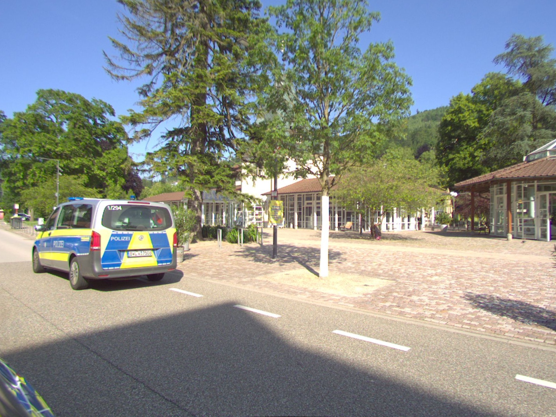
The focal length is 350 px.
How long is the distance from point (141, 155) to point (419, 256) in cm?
1306

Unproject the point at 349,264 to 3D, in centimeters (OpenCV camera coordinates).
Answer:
(221, 168, 1071)

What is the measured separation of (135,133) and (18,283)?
42.9 ft

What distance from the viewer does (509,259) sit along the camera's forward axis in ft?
36.1

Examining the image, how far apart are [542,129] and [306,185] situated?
23.1 meters

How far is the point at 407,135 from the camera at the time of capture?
315 inches

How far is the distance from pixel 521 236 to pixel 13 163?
3024 inches

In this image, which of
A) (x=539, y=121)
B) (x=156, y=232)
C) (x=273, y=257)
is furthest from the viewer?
(x=539, y=121)

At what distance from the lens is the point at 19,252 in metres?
15.5

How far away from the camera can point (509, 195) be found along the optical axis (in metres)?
20.5

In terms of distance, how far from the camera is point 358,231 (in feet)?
92.0

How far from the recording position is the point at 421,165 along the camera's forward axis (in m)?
16.8

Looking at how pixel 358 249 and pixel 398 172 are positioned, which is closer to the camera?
pixel 358 249

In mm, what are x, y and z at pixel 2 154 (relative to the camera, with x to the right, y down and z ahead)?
(-47471, -9034, 61404)

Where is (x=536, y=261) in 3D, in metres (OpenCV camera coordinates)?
(7.89, 1.57, 10.32)

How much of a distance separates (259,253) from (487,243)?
12.4 meters

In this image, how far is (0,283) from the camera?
785cm

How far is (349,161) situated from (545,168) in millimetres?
15808

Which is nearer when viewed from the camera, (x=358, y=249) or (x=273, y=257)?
(x=273, y=257)

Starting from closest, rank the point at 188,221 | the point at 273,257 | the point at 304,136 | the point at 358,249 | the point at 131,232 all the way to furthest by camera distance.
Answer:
the point at 131,232
the point at 188,221
the point at 304,136
the point at 273,257
the point at 358,249

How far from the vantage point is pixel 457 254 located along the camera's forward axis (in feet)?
40.5

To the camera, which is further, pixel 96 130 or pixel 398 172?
pixel 96 130

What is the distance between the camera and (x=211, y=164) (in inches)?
809
